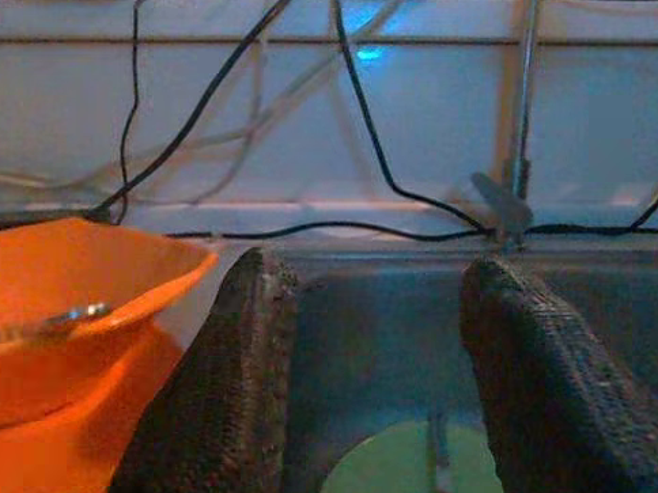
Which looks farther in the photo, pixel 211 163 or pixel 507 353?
pixel 211 163

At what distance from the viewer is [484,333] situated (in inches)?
3.51

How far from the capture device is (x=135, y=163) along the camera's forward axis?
1.766 feet

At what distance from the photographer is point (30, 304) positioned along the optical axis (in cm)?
32.0

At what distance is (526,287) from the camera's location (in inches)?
3.40

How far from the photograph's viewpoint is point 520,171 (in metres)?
0.509

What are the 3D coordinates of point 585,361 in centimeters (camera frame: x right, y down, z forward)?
(3.2, 1.4, 6.7)

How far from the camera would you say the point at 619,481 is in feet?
0.183

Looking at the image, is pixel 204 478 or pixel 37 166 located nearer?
pixel 204 478

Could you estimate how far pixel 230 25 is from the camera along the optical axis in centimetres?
49.3

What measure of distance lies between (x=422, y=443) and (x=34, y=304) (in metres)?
0.334

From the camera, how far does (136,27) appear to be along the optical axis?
49.6 centimetres

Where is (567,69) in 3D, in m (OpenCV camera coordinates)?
(0.229, -0.169, 0.520)

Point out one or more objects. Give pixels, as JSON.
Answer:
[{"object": "metal spoon", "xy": [42, 325]}]

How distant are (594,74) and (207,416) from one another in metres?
0.564

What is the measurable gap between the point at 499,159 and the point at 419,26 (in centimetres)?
14.8

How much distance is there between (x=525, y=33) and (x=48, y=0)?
42.6 centimetres

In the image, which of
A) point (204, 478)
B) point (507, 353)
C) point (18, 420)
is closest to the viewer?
point (204, 478)
